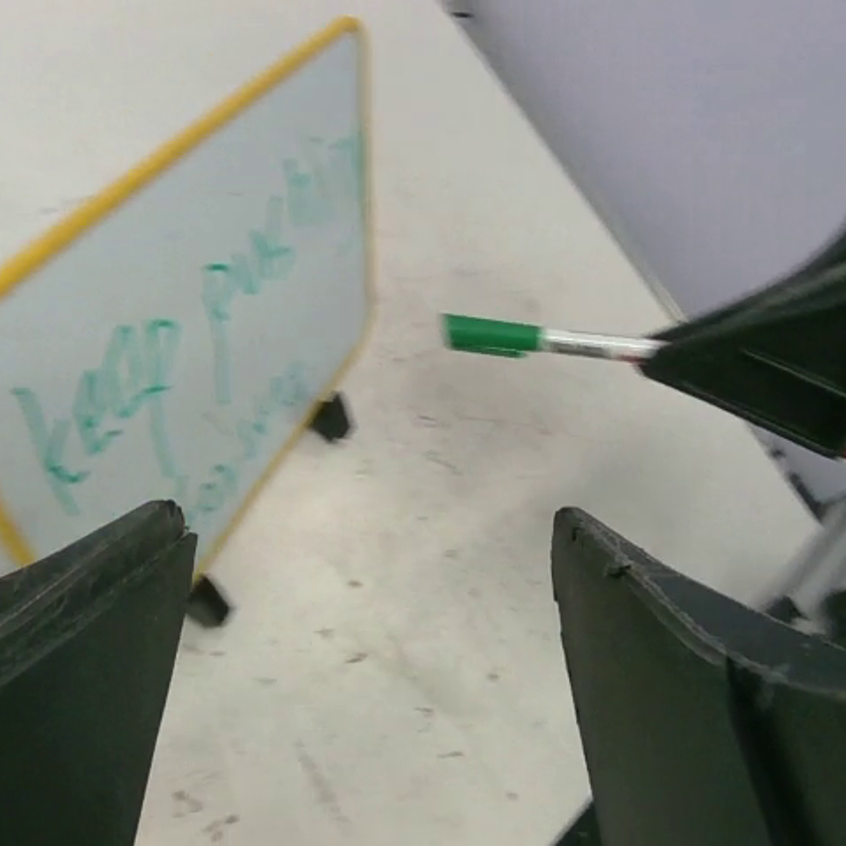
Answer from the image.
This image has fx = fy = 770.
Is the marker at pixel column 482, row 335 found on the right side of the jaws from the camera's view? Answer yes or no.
Yes
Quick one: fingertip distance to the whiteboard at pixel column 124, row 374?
About 18.1 centimeters
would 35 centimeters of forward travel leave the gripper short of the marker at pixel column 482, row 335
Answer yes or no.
No
